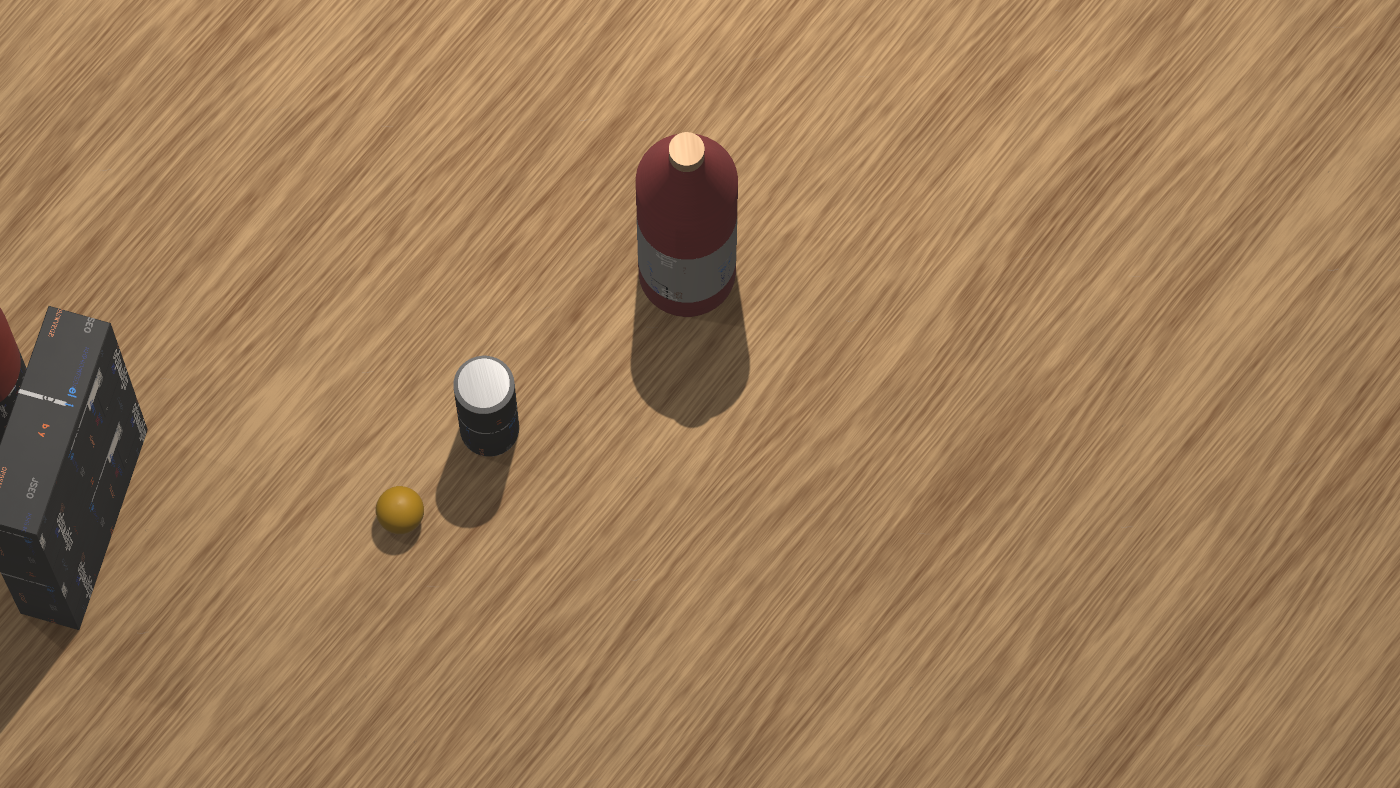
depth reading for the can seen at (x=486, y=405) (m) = 4.33
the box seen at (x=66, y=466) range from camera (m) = 4.16
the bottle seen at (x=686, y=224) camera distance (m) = 4.27
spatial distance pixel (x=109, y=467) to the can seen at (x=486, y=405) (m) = 0.33
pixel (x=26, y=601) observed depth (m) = 4.36
